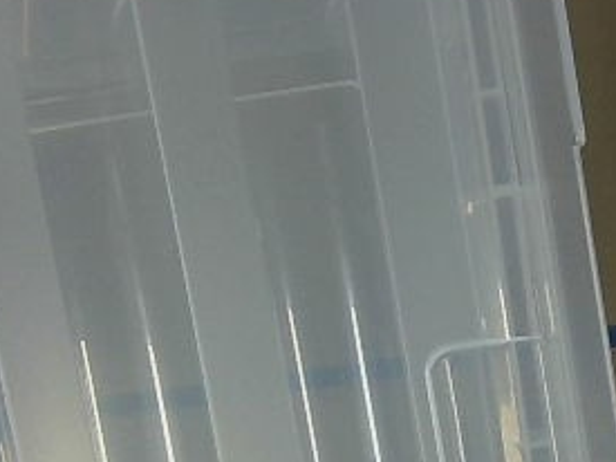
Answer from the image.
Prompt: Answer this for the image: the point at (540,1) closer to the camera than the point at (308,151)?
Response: yes

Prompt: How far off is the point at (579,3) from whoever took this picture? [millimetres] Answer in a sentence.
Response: The distance between the lens and the point at (579,3) is 475 mm.

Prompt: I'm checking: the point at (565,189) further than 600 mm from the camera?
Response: no

